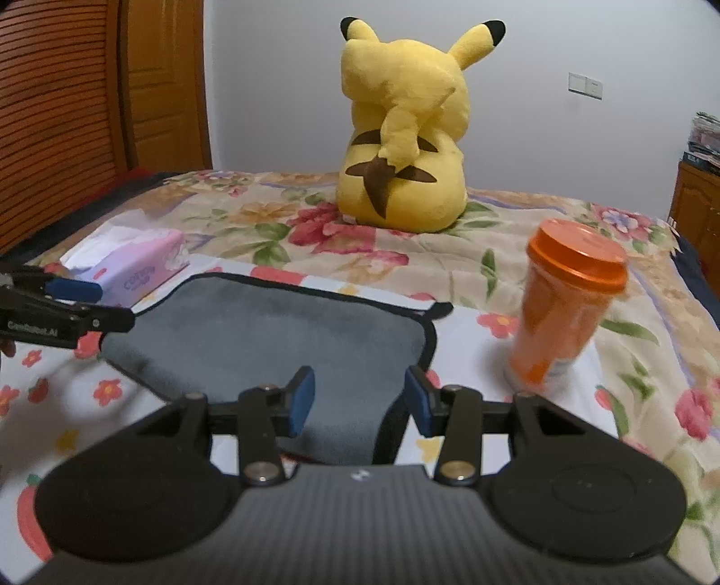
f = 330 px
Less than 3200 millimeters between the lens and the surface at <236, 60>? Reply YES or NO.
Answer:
YES
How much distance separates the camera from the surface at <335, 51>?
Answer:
~1280 millimeters
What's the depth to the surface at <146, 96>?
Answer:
~1163 millimeters
